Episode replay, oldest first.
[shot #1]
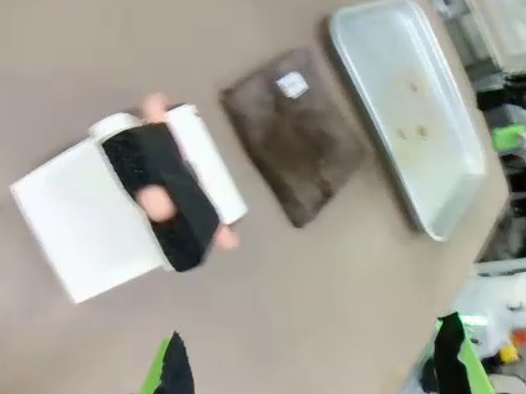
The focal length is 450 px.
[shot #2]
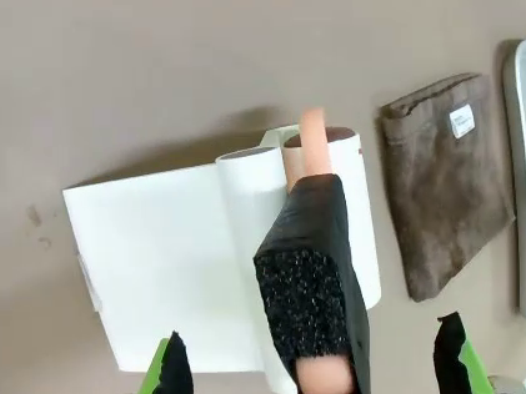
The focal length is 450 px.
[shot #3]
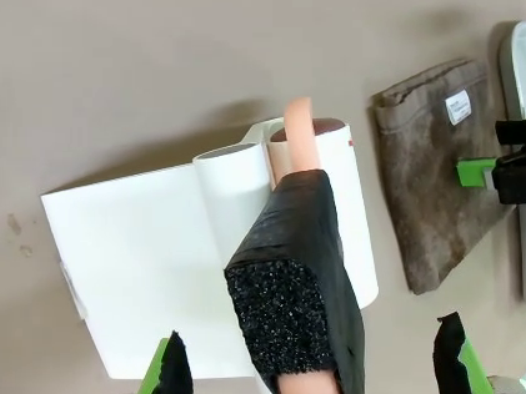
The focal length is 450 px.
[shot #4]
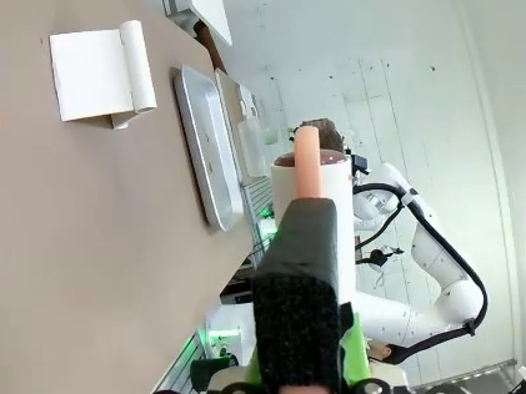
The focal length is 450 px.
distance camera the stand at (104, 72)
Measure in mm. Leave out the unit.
481
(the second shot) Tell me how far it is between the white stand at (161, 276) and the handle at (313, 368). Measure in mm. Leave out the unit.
107
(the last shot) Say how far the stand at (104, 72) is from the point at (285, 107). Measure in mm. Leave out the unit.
3574
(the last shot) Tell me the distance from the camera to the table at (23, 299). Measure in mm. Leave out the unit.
339
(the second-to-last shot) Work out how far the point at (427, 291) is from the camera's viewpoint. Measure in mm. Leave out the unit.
354
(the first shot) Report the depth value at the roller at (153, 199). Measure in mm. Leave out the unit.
227
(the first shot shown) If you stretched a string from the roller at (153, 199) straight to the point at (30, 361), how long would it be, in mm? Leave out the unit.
181
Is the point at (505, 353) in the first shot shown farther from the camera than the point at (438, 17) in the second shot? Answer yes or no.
yes
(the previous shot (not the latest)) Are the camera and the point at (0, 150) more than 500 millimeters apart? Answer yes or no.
no
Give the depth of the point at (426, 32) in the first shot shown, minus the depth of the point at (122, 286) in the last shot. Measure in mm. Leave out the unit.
230
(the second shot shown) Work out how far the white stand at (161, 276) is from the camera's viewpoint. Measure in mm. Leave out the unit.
205
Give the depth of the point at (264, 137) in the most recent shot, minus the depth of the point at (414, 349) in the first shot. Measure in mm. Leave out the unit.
2183
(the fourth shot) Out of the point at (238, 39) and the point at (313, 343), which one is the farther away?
point at (238, 39)
